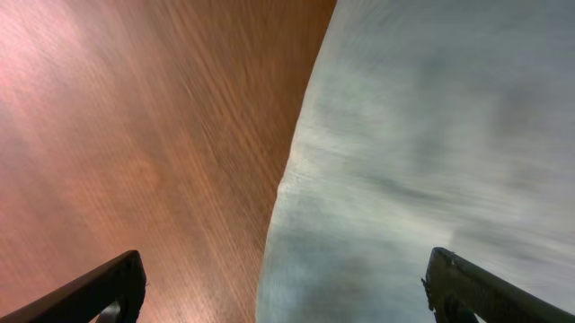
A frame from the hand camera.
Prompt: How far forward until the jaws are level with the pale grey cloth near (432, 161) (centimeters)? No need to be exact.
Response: About 4 centimeters

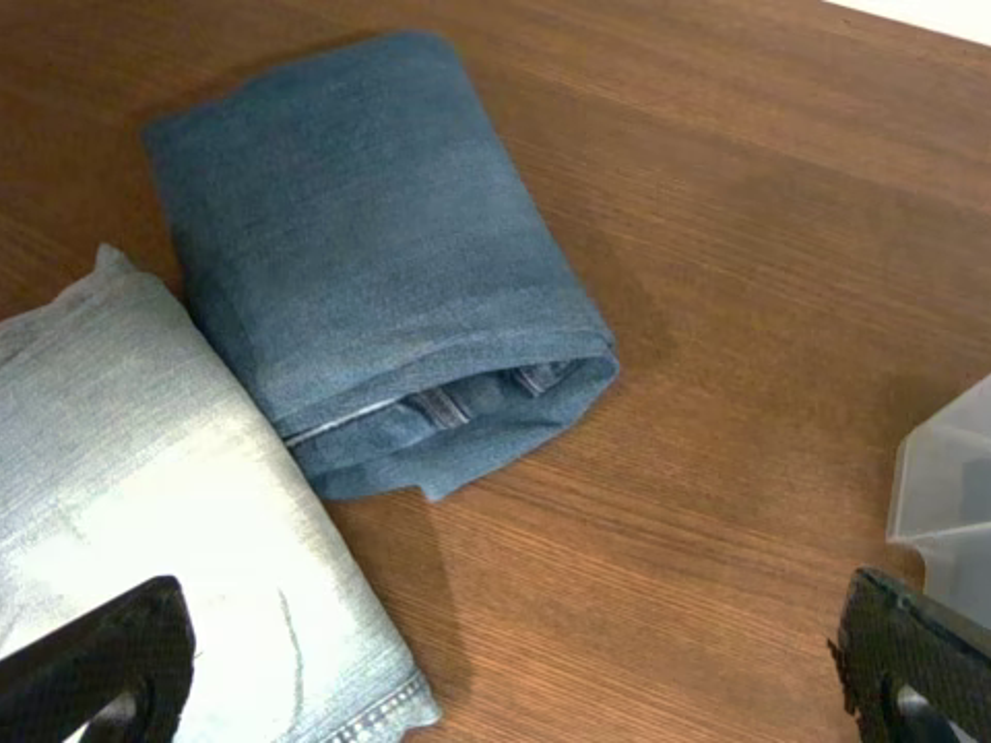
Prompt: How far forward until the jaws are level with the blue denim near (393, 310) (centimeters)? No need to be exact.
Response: About 23 centimeters

